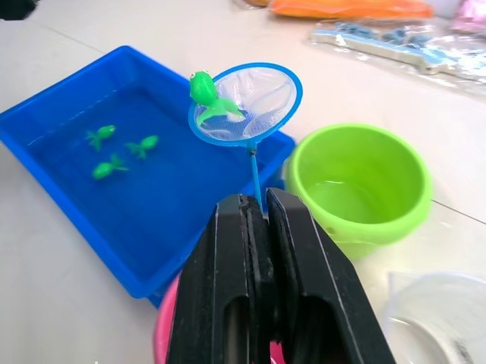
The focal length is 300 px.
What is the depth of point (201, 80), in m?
0.201
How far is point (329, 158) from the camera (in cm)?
27.6
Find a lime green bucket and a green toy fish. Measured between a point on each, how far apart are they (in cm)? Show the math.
Lime green bucket: at (363, 183), depth: about 28.5 cm
Green toy fish: at (149, 143), depth: about 35.9 cm
Offset in the image plane: about 23.4 cm
Depth offset = 35.9 - 28.5 = 7.4 cm
Straight-line distance = sqrt(offset in the image plane^2 + depth offset^2) = sqrt(23.4^2 + 7.4^2) = 24.5 cm
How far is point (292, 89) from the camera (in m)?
0.190
